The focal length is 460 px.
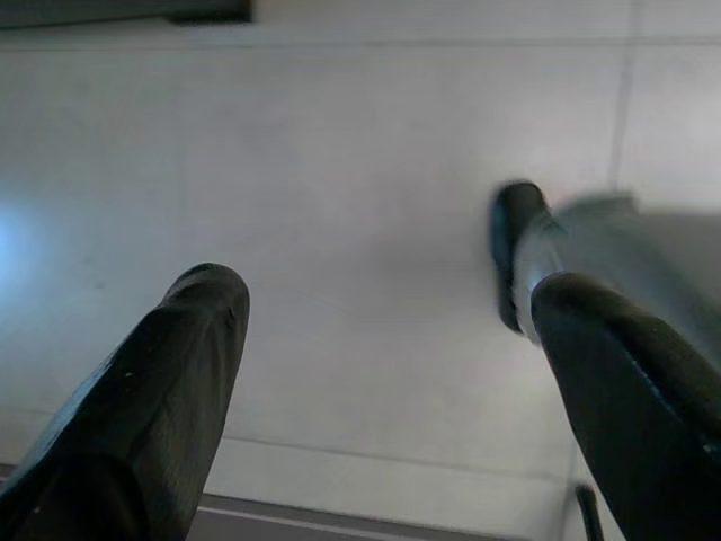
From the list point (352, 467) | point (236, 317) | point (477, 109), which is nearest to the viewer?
point (236, 317)

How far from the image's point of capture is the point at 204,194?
648mm

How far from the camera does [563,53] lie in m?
0.54

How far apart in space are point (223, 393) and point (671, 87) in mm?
637

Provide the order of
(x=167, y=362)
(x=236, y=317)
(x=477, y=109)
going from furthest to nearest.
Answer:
1. (x=477, y=109)
2. (x=236, y=317)
3. (x=167, y=362)

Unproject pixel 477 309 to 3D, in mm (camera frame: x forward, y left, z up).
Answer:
(613, -150, -54)

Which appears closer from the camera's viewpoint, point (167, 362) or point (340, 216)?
point (167, 362)

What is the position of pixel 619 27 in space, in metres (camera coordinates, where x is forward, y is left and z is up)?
(0.531, -0.296, 0.281)

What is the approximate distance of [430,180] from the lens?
59.0cm

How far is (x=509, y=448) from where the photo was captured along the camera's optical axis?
0.65 meters

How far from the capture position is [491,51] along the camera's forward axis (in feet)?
1.81

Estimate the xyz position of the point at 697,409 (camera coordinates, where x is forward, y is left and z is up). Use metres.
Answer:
(0.058, -0.043, -0.018)

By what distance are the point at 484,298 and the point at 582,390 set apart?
1.765ft

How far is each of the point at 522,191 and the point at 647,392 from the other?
54.4 cm

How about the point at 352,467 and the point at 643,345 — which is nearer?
the point at 643,345

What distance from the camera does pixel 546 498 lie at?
2.133ft

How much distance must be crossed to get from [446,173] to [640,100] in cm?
23.9

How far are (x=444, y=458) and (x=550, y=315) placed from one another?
24.80 inches

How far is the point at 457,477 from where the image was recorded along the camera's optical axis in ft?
2.19

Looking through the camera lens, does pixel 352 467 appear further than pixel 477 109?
Yes

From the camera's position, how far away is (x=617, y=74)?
539 mm

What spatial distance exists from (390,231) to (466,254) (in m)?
0.10

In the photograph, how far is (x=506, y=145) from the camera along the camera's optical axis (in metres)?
0.57
